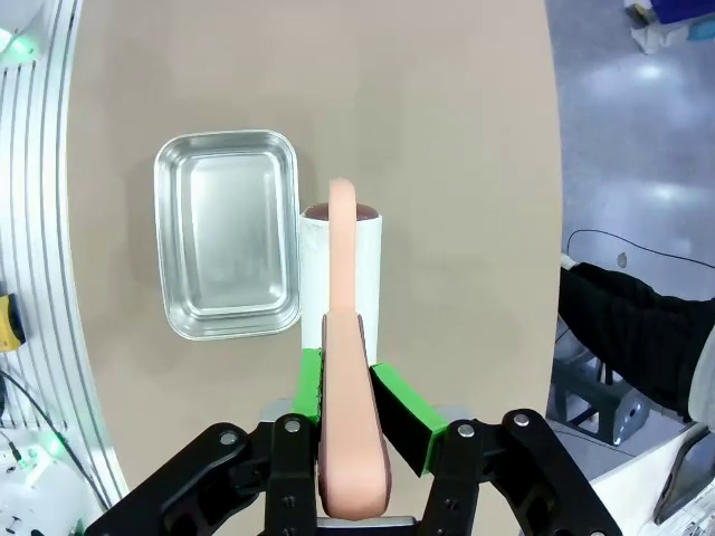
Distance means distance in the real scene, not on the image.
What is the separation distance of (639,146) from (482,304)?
5.257 ft

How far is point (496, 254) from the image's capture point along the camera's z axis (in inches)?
18.88

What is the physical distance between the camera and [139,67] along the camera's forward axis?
344 millimetres

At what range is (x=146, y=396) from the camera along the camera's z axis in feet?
1.304

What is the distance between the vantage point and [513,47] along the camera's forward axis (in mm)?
446

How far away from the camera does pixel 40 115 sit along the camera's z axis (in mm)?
429

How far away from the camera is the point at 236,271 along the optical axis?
1.326 ft

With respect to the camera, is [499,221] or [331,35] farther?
[499,221]

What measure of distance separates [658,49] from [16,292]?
8.200ft

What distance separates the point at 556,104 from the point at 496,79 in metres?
0.102

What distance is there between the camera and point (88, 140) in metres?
0.342

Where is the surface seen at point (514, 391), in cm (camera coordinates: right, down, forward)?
(21.7, 16.3, 52.2)

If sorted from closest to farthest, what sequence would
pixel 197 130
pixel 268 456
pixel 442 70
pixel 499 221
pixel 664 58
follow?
1. pixel 268 456
2. pixel 197 130
3. pixel 442 70
4. pixel 499 221
5. pixel 664 58

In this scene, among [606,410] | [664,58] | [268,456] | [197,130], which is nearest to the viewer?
[268,456]

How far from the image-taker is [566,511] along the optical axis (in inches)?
2.82

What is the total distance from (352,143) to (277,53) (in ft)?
0.424

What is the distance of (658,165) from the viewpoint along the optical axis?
1.511 meters

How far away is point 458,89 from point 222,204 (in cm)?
29.9

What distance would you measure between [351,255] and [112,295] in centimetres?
32.8

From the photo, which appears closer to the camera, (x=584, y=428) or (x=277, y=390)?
(x=277, y=390)

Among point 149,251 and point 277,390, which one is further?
point 277,390

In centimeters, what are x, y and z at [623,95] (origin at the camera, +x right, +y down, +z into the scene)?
(117.5, -79.5, 140.1)

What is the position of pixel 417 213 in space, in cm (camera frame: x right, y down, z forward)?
(6.5, -6.8, 44.6)
